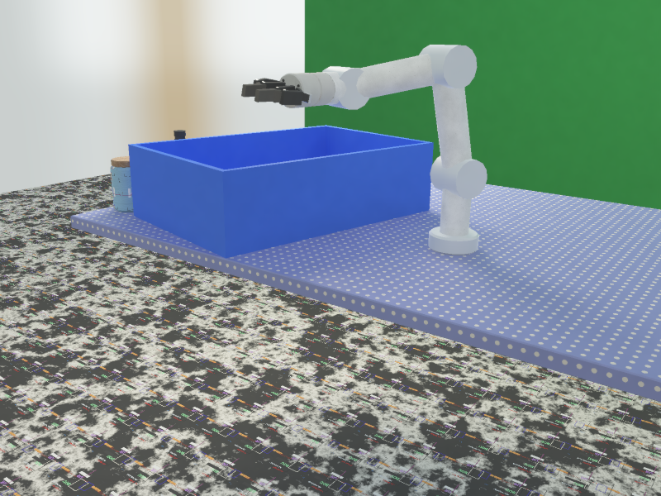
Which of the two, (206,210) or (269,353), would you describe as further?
(269,353)

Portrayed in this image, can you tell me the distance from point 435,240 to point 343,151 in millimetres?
597

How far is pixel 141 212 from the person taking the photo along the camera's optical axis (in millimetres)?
1509

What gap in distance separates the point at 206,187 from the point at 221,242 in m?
0.111

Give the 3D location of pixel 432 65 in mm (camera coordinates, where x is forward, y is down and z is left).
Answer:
(1184, -331, -185)

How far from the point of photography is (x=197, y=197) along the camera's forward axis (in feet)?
4.264

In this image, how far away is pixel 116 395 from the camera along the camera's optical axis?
8.188ft

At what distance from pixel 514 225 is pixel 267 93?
731mm

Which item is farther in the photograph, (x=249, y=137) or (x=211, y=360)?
(x=211, y=360)

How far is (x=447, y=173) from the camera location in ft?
4.156

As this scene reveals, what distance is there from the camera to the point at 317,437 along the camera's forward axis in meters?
2.251

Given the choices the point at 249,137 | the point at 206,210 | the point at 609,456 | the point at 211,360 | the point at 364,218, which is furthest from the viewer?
the point at 211,360

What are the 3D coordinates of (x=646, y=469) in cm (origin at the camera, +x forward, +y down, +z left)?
(211.2, 71.6, -102.4)

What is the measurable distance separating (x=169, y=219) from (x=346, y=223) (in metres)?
0.386

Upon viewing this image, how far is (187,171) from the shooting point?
1307 millimetres

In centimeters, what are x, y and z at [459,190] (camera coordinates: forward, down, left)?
(125.4, -11.1, -24.9)

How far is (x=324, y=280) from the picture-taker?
1152 millimetres

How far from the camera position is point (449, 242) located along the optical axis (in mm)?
1288

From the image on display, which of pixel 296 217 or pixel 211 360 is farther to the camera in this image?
pixel 211 360

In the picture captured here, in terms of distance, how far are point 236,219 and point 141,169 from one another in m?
0.344

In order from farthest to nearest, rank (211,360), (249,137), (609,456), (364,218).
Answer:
(211,360) → (609,456) → (249,137) → (364,218)

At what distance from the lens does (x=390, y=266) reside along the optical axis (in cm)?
122.9

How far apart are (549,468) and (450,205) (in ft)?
4.055
